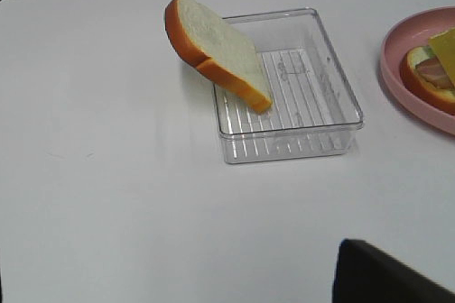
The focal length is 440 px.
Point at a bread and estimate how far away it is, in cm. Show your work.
Pixel: (205, 41)
Edges: (165, 11), (270, 89)
Span in the image = √((270 − 165)² + (89 − 11)²) = 131 px
Physical span ≈ 14.1 cm
Distance = focal length × physical span / span in the image = 440 × 14.1 / 131 = 47.4 cm
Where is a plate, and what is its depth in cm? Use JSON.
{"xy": [412, 33], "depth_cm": 53.2}
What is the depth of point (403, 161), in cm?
43.2
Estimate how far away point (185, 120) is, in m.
0.493
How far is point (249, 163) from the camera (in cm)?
44.6
